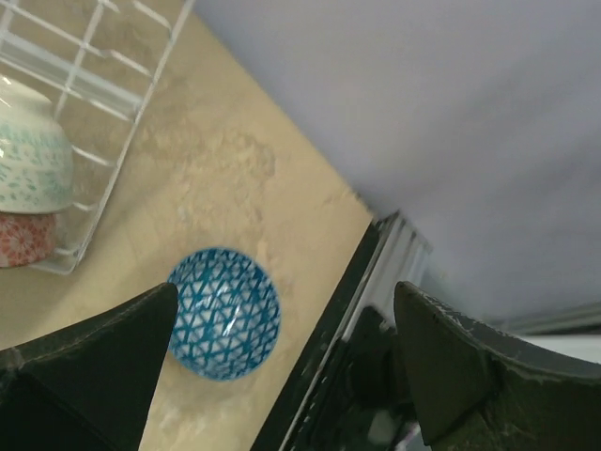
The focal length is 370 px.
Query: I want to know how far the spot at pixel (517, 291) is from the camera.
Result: 24.9 inches.
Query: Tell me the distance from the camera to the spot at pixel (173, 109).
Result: 17.2 inches.
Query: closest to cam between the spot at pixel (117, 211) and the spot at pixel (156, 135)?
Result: The spot at pixel (117, 211).
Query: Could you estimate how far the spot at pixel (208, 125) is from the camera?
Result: 18.2 inches.
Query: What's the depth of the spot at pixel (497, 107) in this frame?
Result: 18.2 inches.
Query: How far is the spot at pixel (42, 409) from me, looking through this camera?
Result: 2.8 inches.
